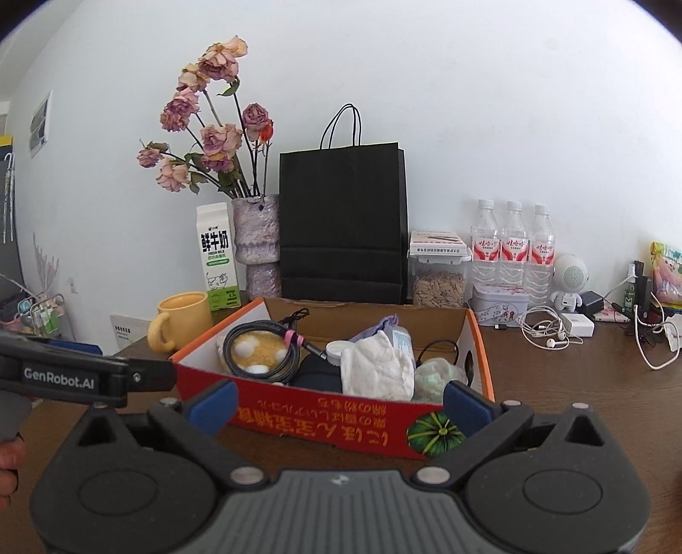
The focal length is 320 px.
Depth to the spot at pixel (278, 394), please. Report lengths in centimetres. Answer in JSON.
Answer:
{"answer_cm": 27.2}
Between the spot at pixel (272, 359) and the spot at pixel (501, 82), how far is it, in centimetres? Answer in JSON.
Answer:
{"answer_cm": 69.5}
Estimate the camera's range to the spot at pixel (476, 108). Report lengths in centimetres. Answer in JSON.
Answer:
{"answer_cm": 52.4}
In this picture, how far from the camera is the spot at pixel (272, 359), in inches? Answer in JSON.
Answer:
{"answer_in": 14.5}
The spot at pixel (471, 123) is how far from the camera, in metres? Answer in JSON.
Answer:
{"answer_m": 0.540}
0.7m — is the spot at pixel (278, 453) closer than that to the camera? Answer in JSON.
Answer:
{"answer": true}
